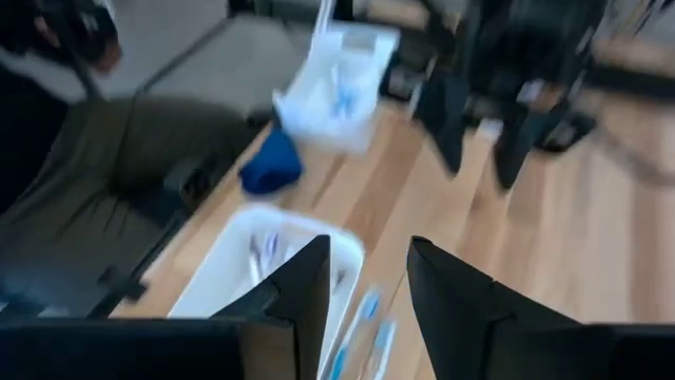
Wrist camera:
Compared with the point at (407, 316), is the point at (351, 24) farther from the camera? Yes.
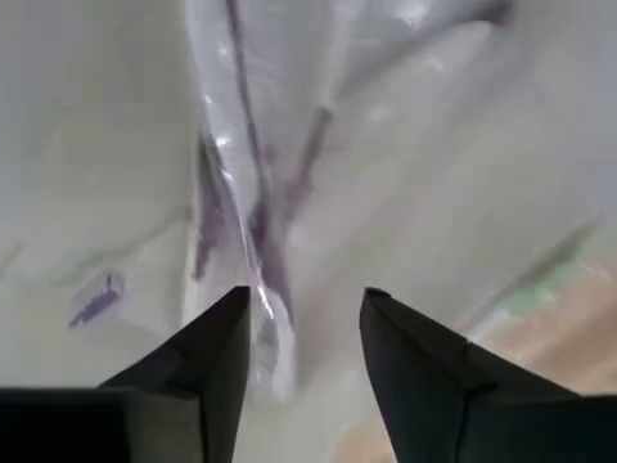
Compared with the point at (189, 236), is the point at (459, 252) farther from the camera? Yes.
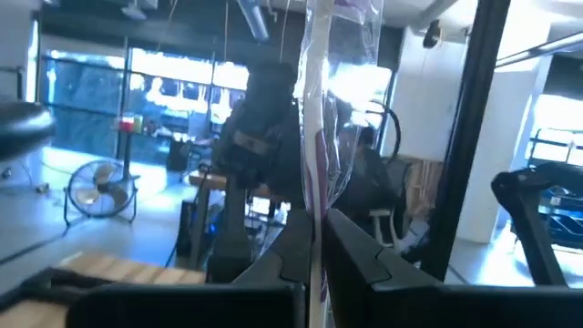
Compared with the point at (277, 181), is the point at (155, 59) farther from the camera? Yes.
